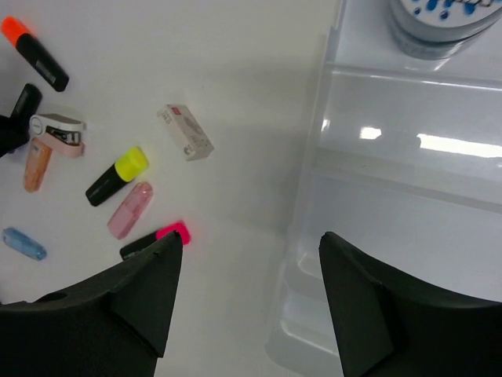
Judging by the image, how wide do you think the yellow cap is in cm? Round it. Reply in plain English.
The yellow cap is roughly 4 centimetres across.

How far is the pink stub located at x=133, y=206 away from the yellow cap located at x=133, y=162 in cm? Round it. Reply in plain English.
In the real scene, the pink stub located at x=133, y=206 and the yellow cap located at x=133, y=162 are separated by 5 centimetres, point to point.

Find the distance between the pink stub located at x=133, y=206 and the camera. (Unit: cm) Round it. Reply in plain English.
The camera depth at the pink stub located at x=133, y=206 is 35 centimetres.

